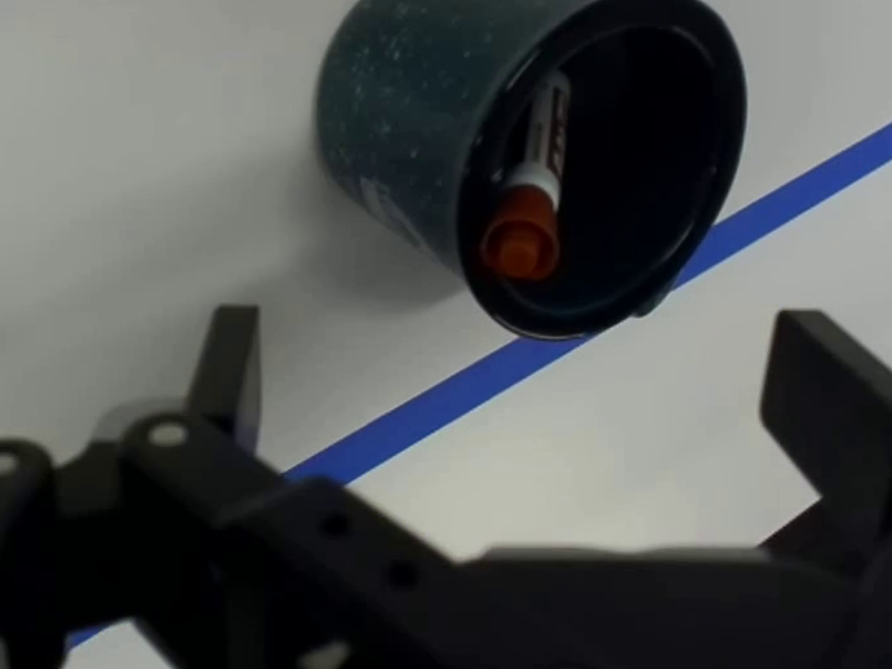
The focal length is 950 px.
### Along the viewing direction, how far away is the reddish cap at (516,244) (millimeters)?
The reddish cap at (516,244) sits about 232 millimeters away.

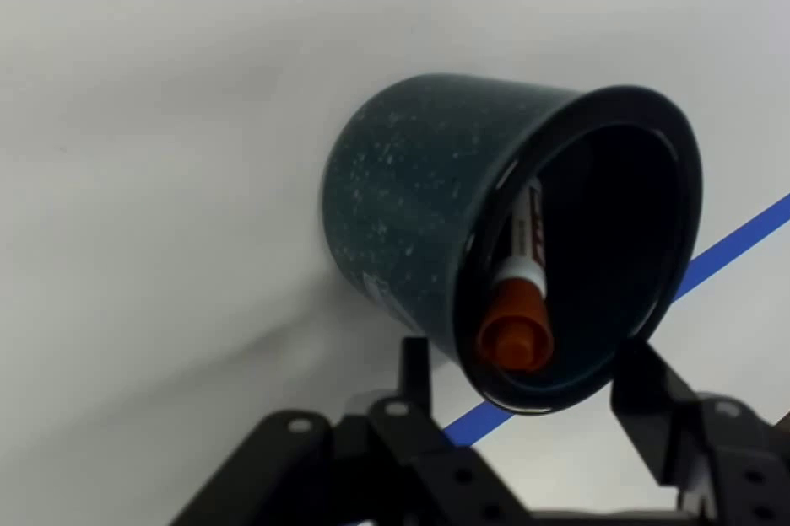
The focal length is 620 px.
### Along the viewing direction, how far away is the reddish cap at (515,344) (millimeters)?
The reddish cap at (515,344) sits about 159 millimeters away.

